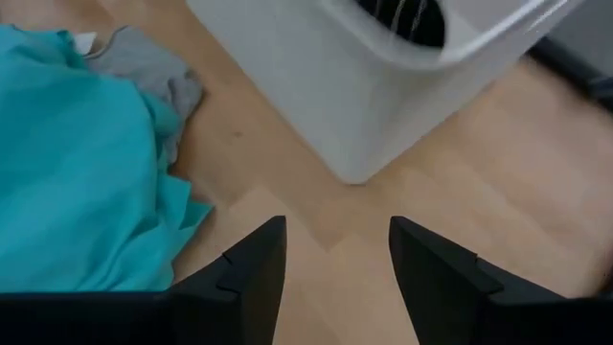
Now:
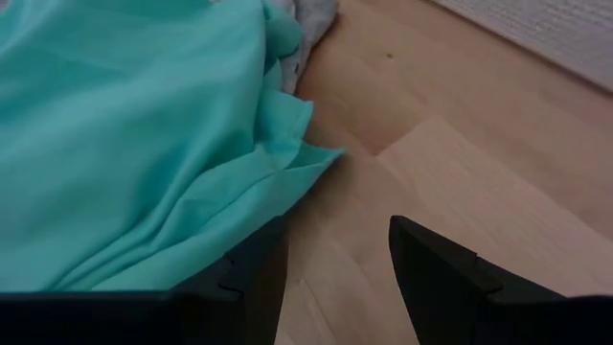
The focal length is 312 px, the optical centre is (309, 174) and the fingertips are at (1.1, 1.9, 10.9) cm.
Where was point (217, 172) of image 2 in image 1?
[139, 239]
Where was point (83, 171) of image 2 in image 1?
[53, 253]
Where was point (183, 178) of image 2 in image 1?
[118, 246]
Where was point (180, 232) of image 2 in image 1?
[123, 273]
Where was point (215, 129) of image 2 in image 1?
[134, 216]
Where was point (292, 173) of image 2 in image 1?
[184, 232]
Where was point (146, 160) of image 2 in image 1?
[92, 240]
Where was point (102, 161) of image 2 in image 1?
[64, 246]
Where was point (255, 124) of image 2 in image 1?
[155, 202]
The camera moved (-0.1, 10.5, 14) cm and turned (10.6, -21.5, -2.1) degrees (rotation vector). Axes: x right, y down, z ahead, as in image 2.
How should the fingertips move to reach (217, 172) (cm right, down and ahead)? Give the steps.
Same point in image 1: (139, 239)
Lens distortion: small
With the camera's turn undone = (139, 239) rotated by (-10.6, 21.5, 2.1) degrees = (263, 287)
Shift in y = 287 - 172 = 115 px
Pixels from centre = 287 - 174 = 113 px
Depth = (focal length · move down - pixels from centre · move ahead) / shift = (312 · 10.5 - 113 · 14) / 115 = (3276 - 1582) / 115 = 1694 / 115 = 14.7 cm
Right of the camera = (x - centre x) · depth / focal length = (217 - 309) · 14.7 / 312 = -4.3 cm
Down from the camera = (y - centre y) · depth / focal length = (172 - 174) · 14.7 / 312 = -0.1 cm
From the fingertips = (right, down, depth) - fingertips = (-4.3, -0.1, 14.7) - (1.1, 1.9, 10.9) = (-5.4, -2.0, 3.8) cm
Between the fingers? no
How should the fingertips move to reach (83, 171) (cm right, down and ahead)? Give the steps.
Same point in image 1: (53, 253)
Lens distortion: small
With the camera's turn undone = (53, 253) rotated by (-10.6, 21.5, 2.1) degrees = (197, 290)
Shift in y = 290 - 171 = 119 px
Pixels from centre = 290 - 174 = 116 px
Depth = (focal length · move down - pixels from centre · move ahead) / shift = (312 · 10.5 - 116 · 14) / 119 = (3276 - 1624) / 119 = 1652 / 119 = 13.9 cm
Right of the camera = (x - centre x) · depth / focal length = (83 - 309) · 13.9 / 312 = -10.1 cm
Down from the camera = (y - centre y) · depth / focal length = (171 - 174) · 13.9 / 312 = -0.1 cm
From the fingertips = (right, down, depth) - fingertips = (-10.1, -0.1, 13.9) - (1.1, 1.9, 10.9) = (-11.2, -2.0, 3.0) cm
Between the fingers? no
